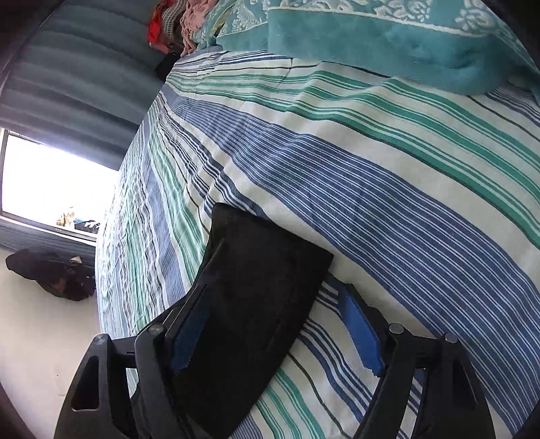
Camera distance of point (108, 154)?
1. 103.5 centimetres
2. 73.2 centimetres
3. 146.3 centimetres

3

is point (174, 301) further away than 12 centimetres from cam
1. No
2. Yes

2

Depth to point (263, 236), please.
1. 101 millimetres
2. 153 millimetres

2

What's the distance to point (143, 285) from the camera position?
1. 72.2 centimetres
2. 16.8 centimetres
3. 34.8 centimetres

3

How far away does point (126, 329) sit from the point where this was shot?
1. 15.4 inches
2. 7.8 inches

1

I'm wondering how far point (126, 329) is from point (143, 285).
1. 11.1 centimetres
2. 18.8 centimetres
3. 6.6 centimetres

2

